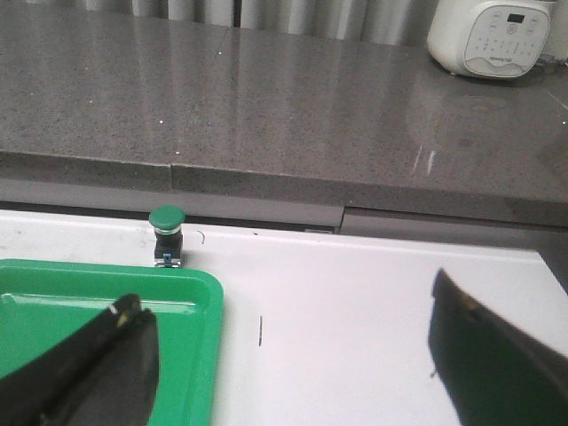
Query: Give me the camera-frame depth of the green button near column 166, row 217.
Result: 48.4 cm.
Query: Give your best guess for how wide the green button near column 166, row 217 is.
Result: 3.8 cm.
